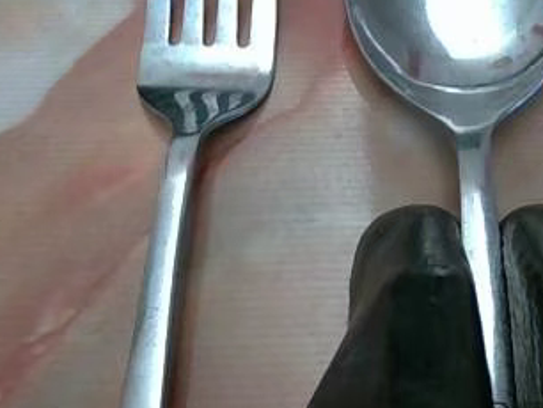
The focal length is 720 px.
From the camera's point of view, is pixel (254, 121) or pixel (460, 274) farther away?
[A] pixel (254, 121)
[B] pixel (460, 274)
A
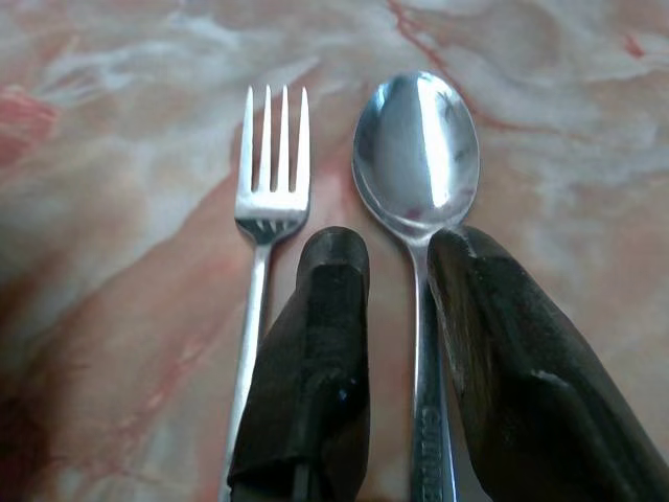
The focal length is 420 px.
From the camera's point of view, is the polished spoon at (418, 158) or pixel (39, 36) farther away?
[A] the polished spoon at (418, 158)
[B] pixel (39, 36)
B
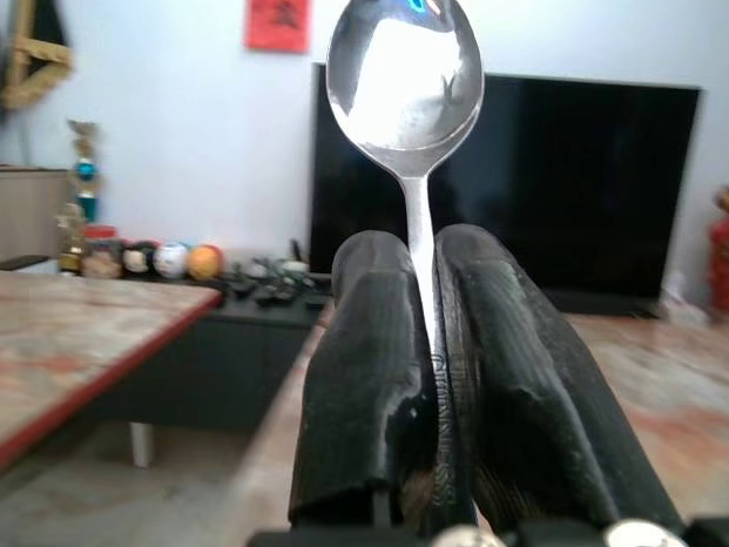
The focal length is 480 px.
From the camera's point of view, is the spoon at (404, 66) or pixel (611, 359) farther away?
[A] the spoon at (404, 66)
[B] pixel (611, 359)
B
